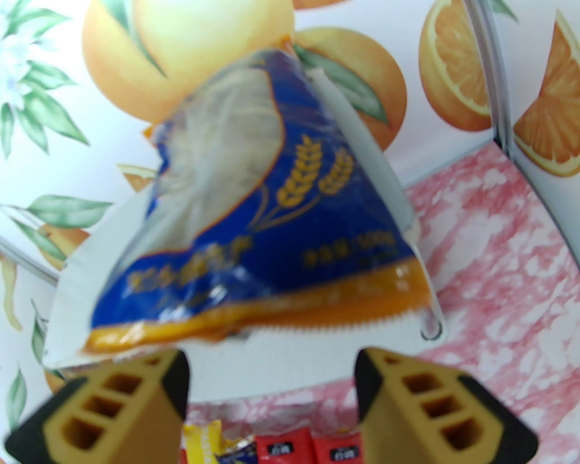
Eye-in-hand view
<question>If the gripper were to line up with the red pack at <292, 447>, would it shift left or right?
(A) right
(B) left</question>
<answer>A</answer>
<question>Up or down in the image to point at the red pack at <292, 447>?
(A) down
(B) up</question>
<answer>A</answer>
<question>how much further does the gripper need to advance to be level with the red pack at <292, 447>
(A) 4.5 cm
(B) 16.8 cm
(C) 8.7 cm</question>
<answer>C</answer>
